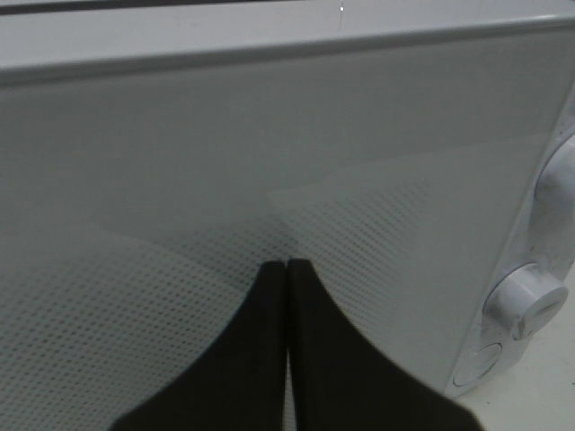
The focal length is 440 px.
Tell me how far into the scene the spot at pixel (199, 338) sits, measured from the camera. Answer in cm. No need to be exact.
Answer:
The spot at pixel (199, 338) sits about 13 centimeters away.
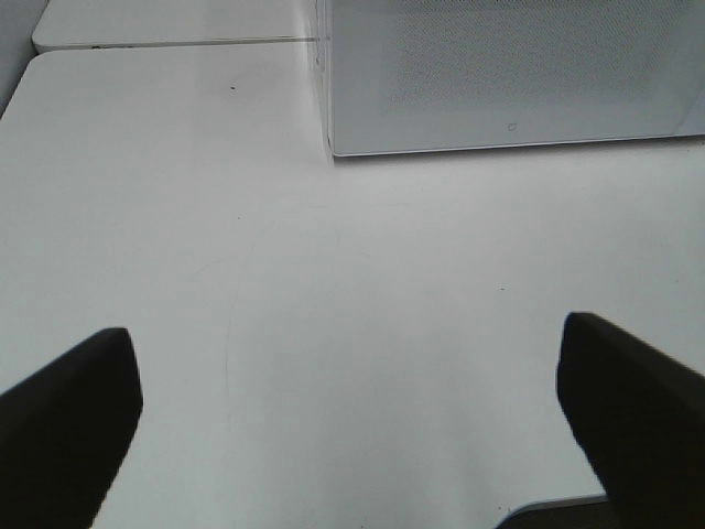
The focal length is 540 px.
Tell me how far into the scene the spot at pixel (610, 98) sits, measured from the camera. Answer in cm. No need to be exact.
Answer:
The spot at pixel (610, 98) sits about 50 centimeters away.
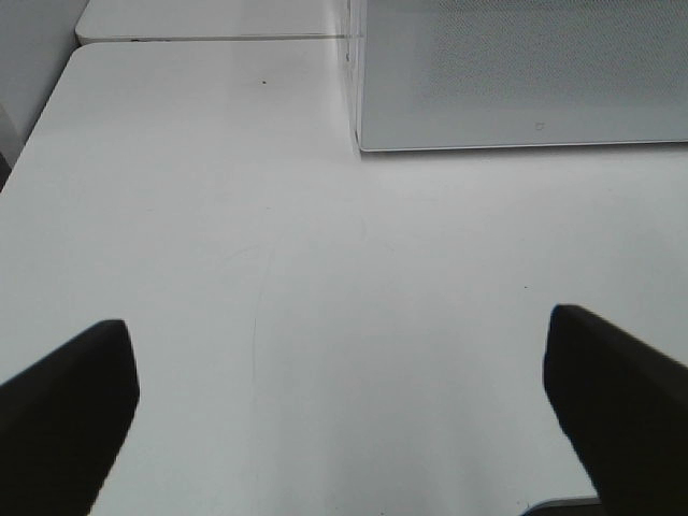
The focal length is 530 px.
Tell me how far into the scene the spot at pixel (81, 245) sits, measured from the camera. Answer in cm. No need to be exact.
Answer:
The spot at pixel (81, 245) sits about 48 centimeters away.
